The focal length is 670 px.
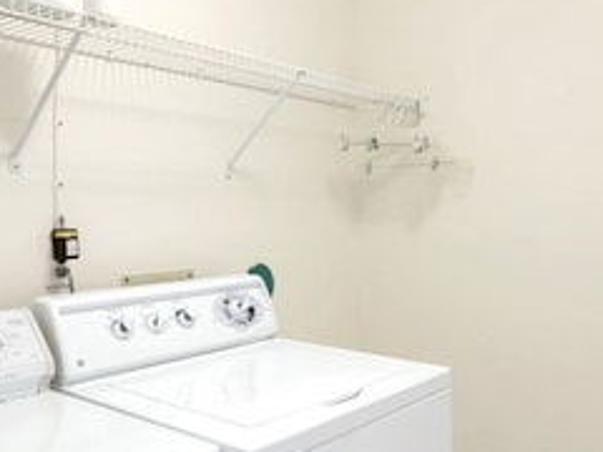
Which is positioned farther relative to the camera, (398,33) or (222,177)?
(398,33)

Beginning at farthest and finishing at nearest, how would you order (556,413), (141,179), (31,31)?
(556,413) → (141,179) → (31,31)

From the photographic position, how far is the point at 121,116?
6.17 ft

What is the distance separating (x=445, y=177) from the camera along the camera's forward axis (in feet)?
8.30

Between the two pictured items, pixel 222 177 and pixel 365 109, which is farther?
pixel 365 109

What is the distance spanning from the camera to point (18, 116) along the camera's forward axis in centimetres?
165

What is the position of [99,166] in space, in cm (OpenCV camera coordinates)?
(-55, -16, 183)

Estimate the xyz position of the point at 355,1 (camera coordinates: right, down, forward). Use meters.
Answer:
(0.23, -0.94, 2.77)

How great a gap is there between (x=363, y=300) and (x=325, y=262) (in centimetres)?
27

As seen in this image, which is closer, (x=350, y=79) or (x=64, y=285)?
(x=64, y=285)

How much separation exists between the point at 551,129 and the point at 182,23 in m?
1.27

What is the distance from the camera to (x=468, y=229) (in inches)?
97.4

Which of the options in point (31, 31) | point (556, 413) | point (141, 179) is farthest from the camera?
point (556, 413)

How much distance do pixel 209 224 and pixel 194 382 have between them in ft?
2.40

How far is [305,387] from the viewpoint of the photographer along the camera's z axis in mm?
1449

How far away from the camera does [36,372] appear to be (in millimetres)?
1397

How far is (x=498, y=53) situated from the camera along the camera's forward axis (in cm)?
239

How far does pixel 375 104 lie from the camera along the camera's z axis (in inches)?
105

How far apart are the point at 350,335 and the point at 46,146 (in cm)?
149

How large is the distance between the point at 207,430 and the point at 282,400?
0.22m

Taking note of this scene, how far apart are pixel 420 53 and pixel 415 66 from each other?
51mm

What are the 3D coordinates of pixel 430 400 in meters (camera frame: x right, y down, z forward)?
(0.29, 0.39, 1.51)

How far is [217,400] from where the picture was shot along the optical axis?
4.45 feet
